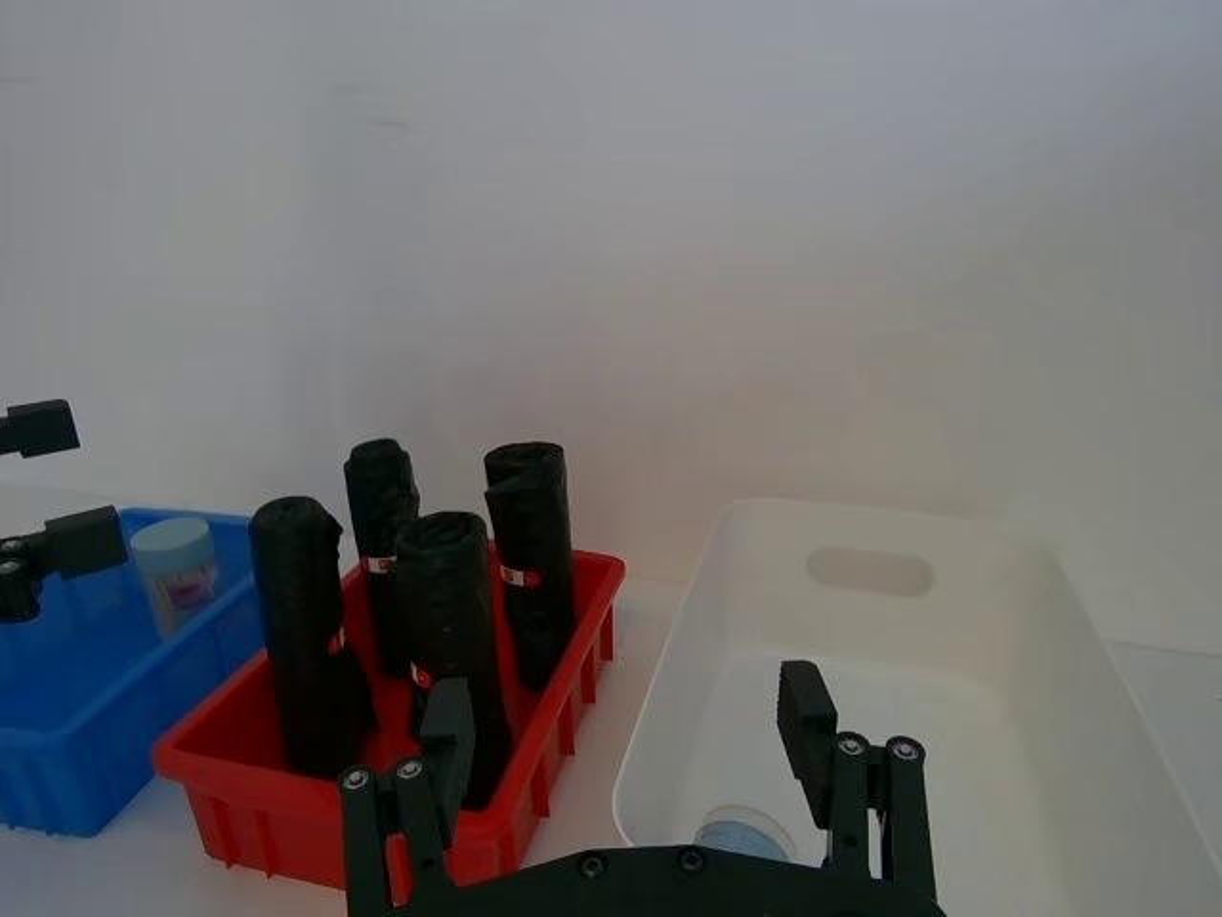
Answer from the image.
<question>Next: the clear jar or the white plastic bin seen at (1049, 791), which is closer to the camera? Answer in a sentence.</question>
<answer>The white plastic bin is nearer.</answer>
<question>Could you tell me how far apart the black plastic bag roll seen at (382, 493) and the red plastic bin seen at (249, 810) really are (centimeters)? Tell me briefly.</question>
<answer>roughly 17.7 cm</answer>
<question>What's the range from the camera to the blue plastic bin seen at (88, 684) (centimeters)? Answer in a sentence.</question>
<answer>The blue plastic bin seen at (88, 684) sits about 50.0 cm away.</answer>
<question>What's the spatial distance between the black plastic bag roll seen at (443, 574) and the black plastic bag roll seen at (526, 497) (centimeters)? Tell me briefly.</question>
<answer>Just about 9.3 cm.</answer>
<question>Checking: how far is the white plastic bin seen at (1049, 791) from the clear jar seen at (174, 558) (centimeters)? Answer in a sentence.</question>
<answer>It's about 54.3 cm.</answer>
